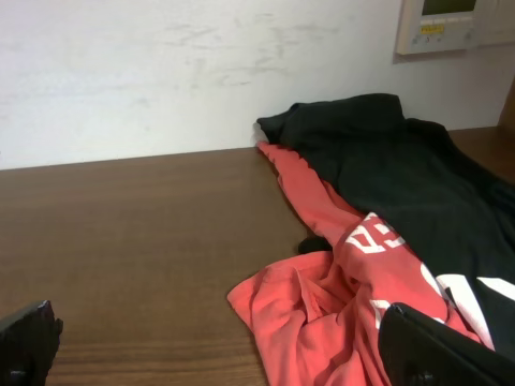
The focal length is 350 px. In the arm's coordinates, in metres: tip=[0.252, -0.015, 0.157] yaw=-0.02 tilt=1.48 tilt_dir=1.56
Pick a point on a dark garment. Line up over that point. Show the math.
Dark garment: at (480, 224)
Where the gripper would land: below the picture
Offset right in the picture ~ 0.229 m
Offset up in the picture ~ 0.198 m
Picture right, in the arm's axes = (cos(yaw), sin(yaw)) = (cos(-0.02), sin(-0.02)) = (1.000, -0.020)
Picture up, in the arm's axes = (-sin(yaw), cos(yaw)) = (0.020, 1.000)
Move = offset right * picture right + offset up * picture up = 0.229 * (1.000, -0.020) + 0.198 * (0.020, 1.000) = (0.233, 0.193) m
New position = tip + move = (0.252, -0.015) + (0.233, 0.193) = (0.485, 0.178) m
Length of the move = sqrt(0.233**2 + 0.193**2) = 0.303 m
Lined up before the move (within 0.02 m)? 0.303 >= 0.02, so no
